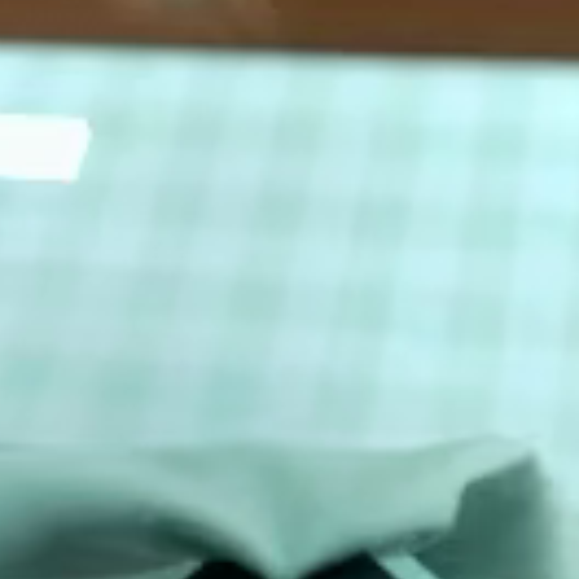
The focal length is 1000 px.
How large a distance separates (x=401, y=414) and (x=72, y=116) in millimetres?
377

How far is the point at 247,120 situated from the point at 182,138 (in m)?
0.054

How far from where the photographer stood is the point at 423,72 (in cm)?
80.5

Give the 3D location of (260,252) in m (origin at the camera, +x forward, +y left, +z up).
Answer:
(0.743, 0.021, 0.027)

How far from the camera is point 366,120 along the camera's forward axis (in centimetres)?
79.1

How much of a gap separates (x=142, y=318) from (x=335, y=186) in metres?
0.176

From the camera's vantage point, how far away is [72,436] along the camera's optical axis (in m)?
0.688

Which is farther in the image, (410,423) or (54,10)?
(54,10)

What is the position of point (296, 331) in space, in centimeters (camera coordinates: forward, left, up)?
(70.6, -0.5, -2.9)

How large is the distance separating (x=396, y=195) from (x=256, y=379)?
17.9cm

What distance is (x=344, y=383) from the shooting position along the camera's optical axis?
26.79 inches

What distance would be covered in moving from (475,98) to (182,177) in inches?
9.25

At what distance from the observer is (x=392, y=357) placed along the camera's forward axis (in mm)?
686

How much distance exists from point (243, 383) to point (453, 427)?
146 millimetres

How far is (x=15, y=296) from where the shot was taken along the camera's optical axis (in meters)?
0.751

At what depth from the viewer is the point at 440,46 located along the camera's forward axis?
81.6cm

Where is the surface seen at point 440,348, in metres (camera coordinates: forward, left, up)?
(0.685, -0.103, -0.041)

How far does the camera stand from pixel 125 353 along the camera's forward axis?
28.13 inches

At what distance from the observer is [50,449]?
0.685 m
